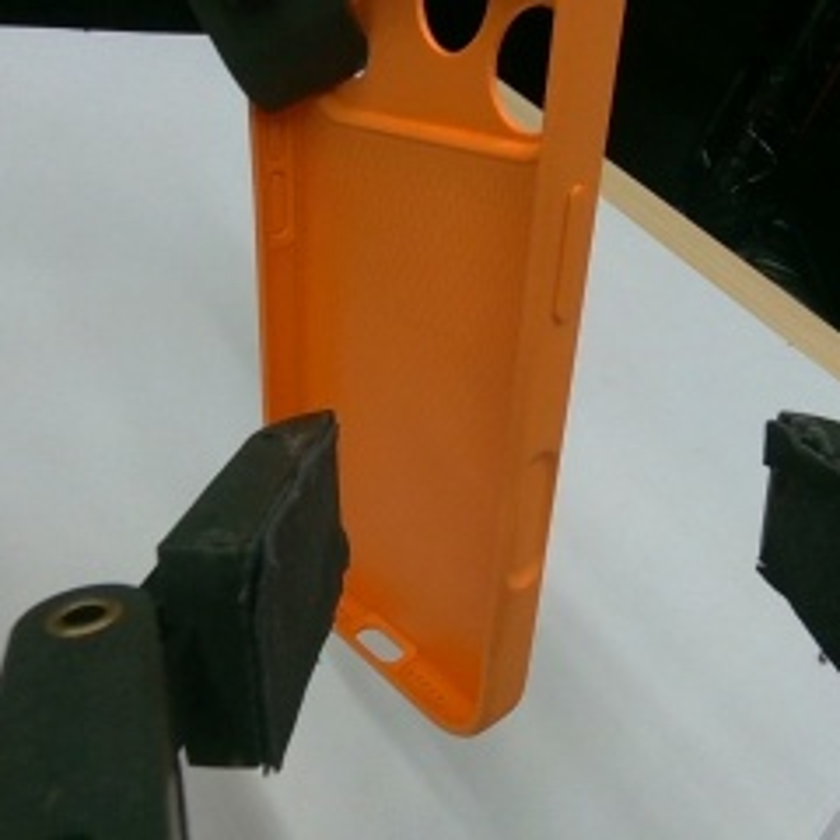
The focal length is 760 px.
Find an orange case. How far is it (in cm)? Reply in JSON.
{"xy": [425, 201], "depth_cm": 12.8}
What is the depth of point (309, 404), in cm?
16.7
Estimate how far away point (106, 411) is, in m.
0.27
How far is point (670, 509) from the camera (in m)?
0.32
